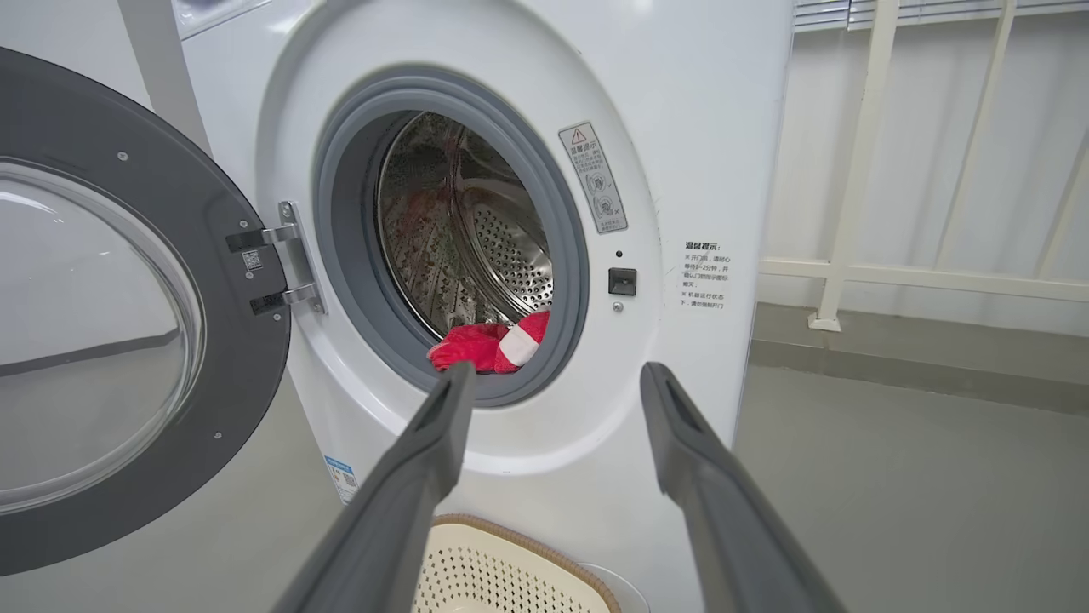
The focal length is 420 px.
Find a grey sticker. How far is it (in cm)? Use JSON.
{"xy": [592, 178], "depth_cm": 31.7}
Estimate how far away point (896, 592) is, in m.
0.548
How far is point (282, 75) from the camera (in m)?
0.404
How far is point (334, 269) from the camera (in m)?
0.502
